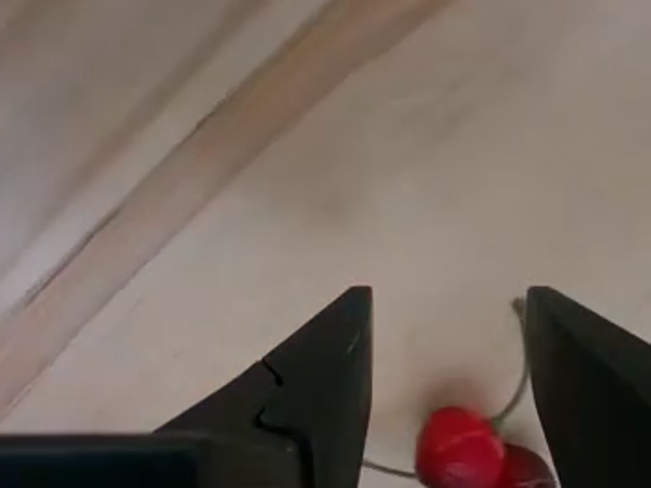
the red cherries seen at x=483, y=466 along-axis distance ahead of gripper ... 17 mm
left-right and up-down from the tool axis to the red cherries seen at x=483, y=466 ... 8 mm right, 50 mm down
